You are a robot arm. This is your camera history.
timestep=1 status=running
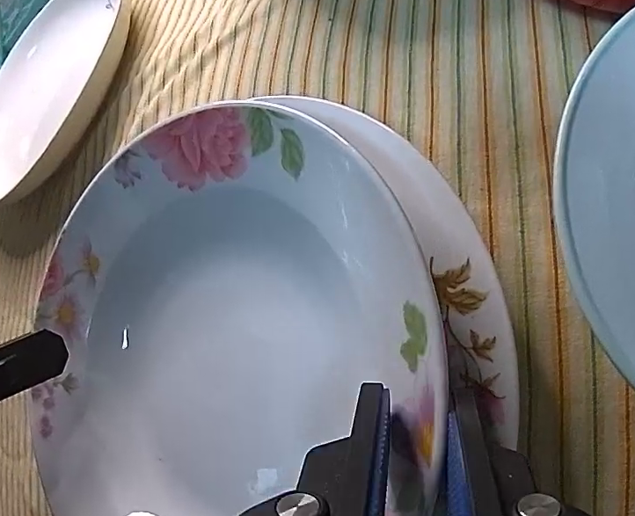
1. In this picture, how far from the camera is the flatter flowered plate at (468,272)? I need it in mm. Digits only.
129
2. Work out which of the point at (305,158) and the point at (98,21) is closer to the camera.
point at (305,158)
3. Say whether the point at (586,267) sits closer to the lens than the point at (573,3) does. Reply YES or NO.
YES
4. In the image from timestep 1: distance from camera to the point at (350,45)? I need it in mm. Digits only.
206
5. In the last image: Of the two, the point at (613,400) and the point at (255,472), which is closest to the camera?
point at (613,400)
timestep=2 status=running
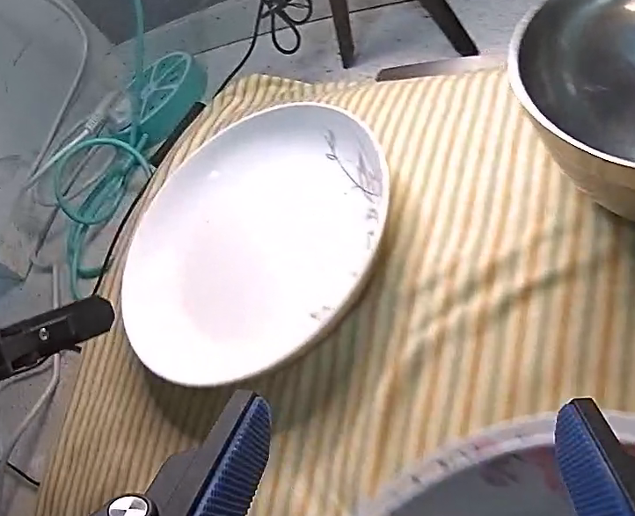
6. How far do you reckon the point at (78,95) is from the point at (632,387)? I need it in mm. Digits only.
634
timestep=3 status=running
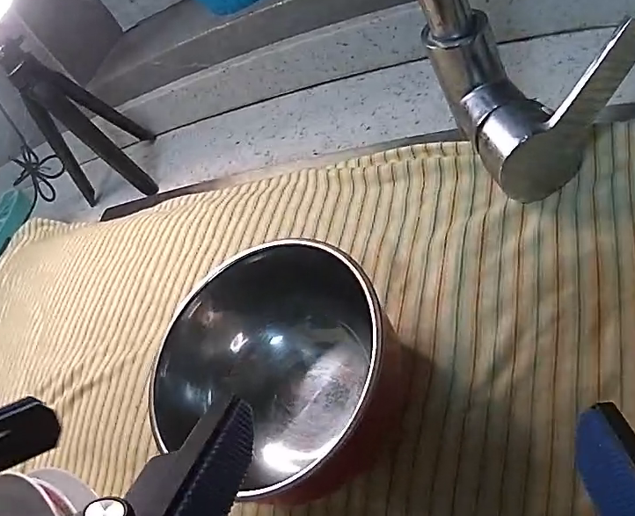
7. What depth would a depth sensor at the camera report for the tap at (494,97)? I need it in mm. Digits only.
243
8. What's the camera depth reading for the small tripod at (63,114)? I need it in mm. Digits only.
445
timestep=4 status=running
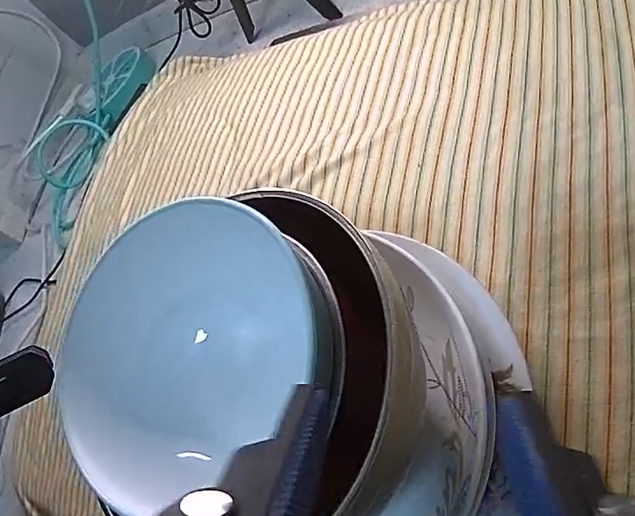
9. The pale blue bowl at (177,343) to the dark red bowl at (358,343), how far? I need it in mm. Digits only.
65
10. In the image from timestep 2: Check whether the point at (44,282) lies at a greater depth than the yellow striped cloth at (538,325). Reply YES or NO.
YES
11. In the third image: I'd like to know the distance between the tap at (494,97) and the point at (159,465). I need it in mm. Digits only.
222
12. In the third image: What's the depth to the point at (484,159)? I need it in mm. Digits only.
248
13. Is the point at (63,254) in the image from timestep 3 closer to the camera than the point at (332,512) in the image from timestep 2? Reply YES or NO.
NO
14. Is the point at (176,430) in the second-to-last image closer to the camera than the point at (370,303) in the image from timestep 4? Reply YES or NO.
NO
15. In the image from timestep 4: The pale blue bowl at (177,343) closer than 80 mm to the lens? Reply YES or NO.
NO
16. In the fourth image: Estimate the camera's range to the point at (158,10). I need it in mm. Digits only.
635
